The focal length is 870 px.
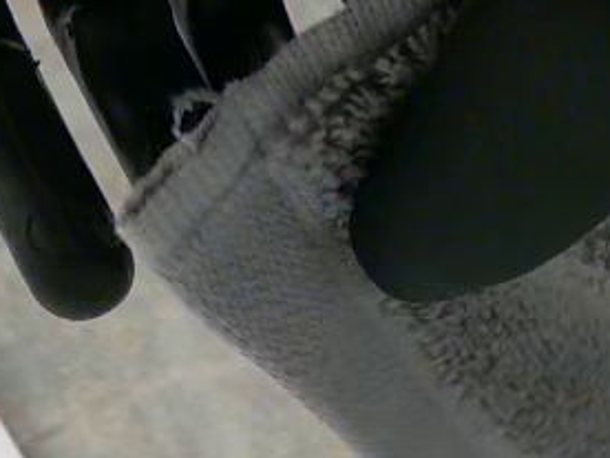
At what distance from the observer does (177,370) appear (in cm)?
63.6

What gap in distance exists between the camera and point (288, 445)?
638 millimetres

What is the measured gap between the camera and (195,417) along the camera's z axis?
0.638 m

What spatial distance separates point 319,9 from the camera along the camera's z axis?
2.025 ft

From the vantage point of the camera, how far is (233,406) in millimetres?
637

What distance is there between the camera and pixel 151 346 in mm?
635
